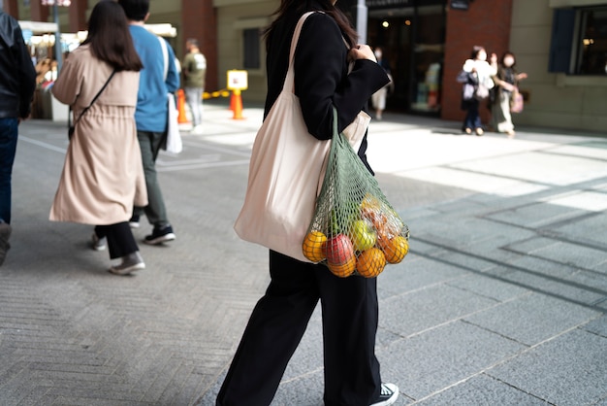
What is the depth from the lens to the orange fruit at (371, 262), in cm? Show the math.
Opposite edges: (371, 247), (371, 277)
Physical span across the line of sight ≈ 10.5 cm
Span in the image = 277 - 247 = 30 px
Focal length ≈ 610 px
Depth = focal length · physical span / span in the image = 610 · 10.5 / 30 = 213.5 cm
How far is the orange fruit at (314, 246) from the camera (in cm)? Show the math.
Opposite edges: (314, 230), (314, 263)
Physical span across the line of sight ≈ 11.2 cm
Span in the image = 263 - 230 = 33 px
Depth = focal length · physical span / span in the image = 610 · 11.2 / 33 = 207.0 cm
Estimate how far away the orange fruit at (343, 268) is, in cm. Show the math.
Opposite edges: (327, 267), (355, 258)
Physical span across the line of sight ≈ 10.2 cm
Span in the image = √((355 - 327)² + (267 - 258)²) = 29 px
Depth = focal length · physical span / span in the image = 610 · 10.2 / 29 = 214.6 cm
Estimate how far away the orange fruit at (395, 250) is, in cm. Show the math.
Opposite edges: (395, 236), (395, 264)
Physical span across the line of sight ≈ 9.9 cm
Span in the image = 264 - 236 = 28 px
Depth = focal length · physical span / span in the image = 610 · 9.9 / 28 = 215.7 cm
